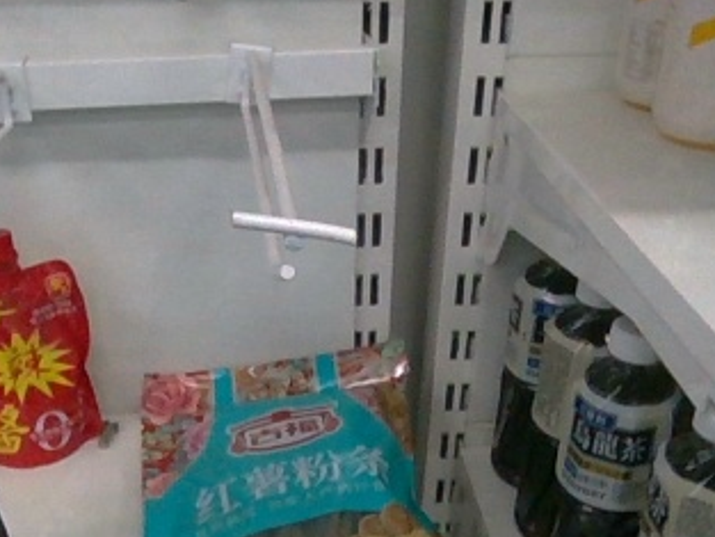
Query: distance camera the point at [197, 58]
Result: roughly 56.9 centimeters
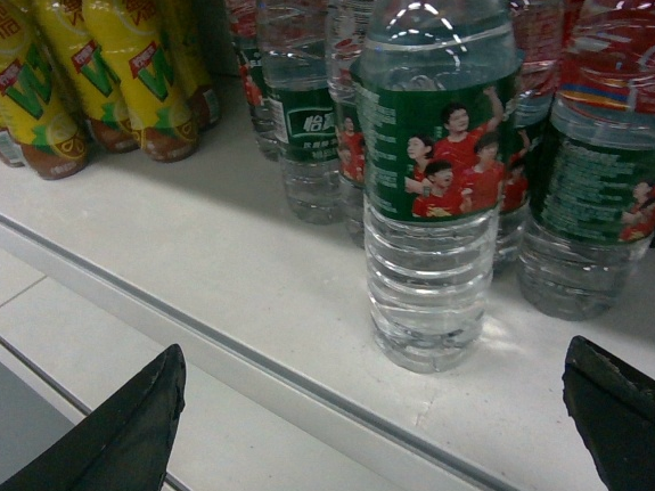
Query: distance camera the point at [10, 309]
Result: roughly 71.5 centimeters
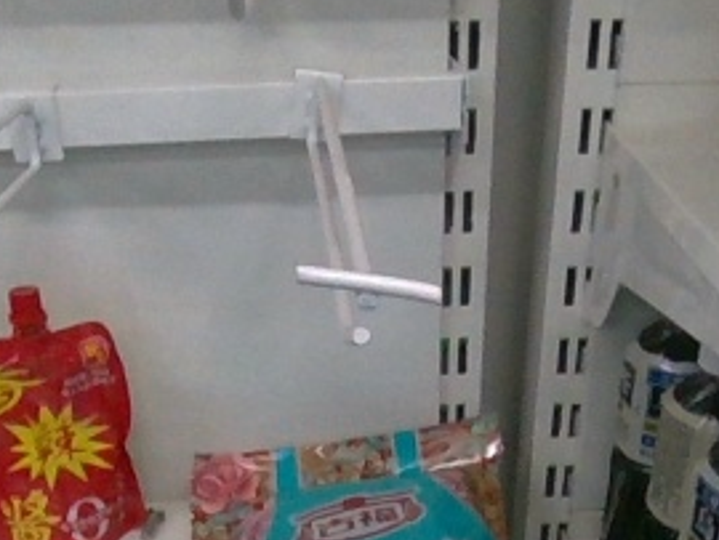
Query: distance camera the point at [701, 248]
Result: roughly 47.2 centimeters
